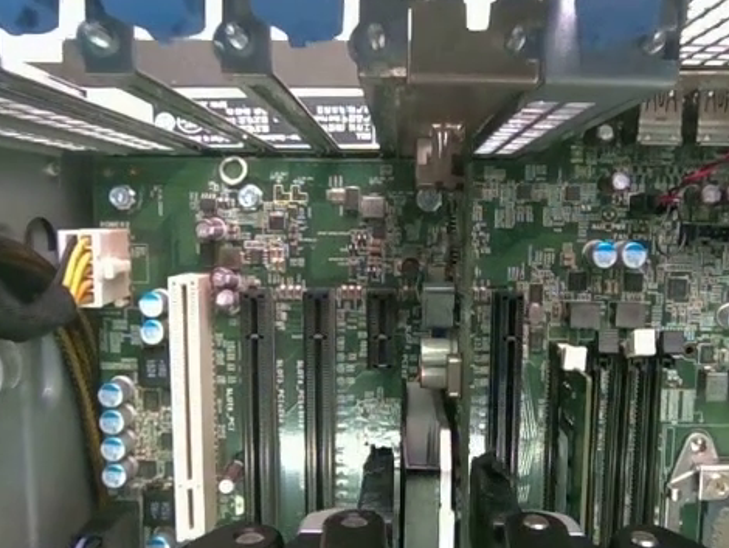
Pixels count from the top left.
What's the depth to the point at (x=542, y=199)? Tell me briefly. Approximately 19.7 cm.
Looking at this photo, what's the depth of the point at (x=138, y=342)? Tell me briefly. Its depth is about 20.8 cm.
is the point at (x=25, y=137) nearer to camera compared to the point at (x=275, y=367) Yes
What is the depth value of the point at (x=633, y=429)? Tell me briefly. It's 19.9 cm away.
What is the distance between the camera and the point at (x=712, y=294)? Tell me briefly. Maybe 19.5 cm.
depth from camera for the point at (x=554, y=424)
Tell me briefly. Looks like 20.1 cm.
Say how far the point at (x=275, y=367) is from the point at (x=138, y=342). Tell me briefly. Approximately 4.6 cm.
